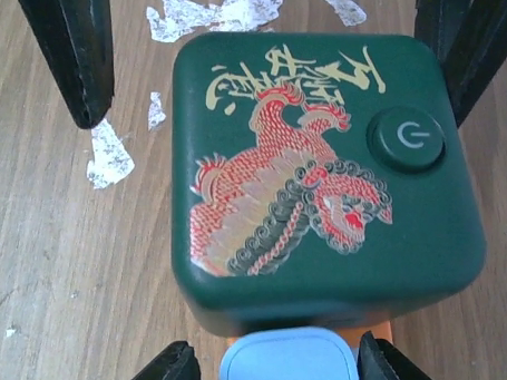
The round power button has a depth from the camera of 0.079m.
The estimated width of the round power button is 0.013m.
